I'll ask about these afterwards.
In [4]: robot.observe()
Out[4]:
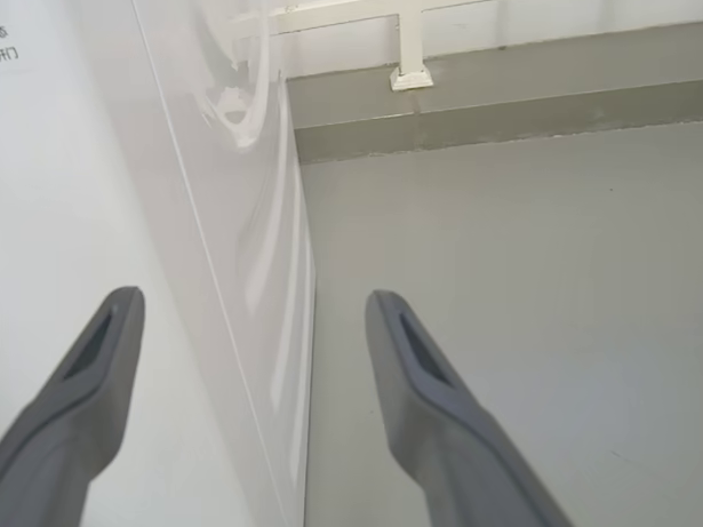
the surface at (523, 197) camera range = 81.3 centimetres.
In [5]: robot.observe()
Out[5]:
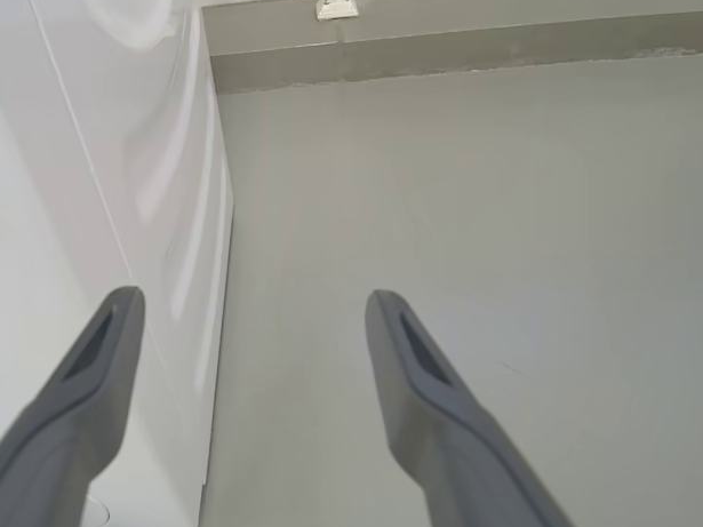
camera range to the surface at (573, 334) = 55.6 centimetres.
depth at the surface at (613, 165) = 72.7 centimetres.
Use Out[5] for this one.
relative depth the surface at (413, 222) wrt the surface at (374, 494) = 21.5 centimetres.
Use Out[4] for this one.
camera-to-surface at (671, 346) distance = 60.2 centimetres.
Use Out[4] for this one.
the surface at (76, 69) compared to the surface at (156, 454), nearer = The surface at (76, 69).
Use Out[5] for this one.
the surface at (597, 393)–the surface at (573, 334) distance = 6.1 centimetres.
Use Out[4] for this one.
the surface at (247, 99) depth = 35.2 centimetres.
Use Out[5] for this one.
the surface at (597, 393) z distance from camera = 51.2 centimetres.
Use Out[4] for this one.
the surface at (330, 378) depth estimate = 60.7 centimetres.
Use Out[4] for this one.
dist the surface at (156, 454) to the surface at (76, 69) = 18.9 centimetres.
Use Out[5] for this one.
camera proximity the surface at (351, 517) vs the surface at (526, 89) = The surface at (351, 517).
